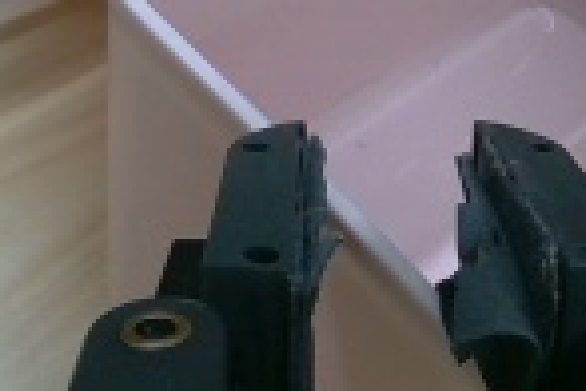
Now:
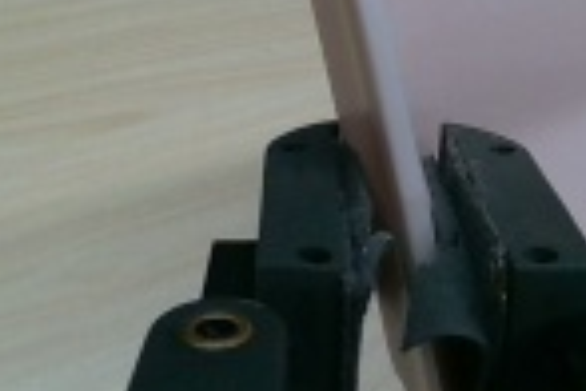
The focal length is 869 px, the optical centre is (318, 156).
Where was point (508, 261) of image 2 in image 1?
on the gripper
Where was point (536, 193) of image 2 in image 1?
on the gripper
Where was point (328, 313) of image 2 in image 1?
on the gripper
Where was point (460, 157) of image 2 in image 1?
on the gripper
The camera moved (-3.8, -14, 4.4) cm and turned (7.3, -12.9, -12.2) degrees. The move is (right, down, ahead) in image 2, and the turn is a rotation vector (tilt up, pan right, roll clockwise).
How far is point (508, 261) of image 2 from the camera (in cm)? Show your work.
Match in image 1: it moves with the camera, so can't triangulate
Estimated depth ≈ 7.8 cm
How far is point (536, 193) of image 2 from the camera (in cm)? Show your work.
Match in image 1: it moves with the camera, so can't triangulate
Estimated depth ≈ 9.0 cm
